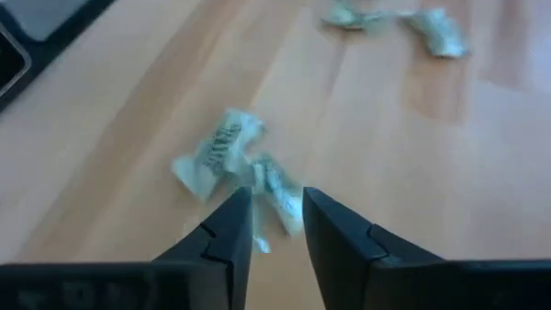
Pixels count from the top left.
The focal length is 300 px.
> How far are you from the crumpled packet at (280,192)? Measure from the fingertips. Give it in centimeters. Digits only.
3.9
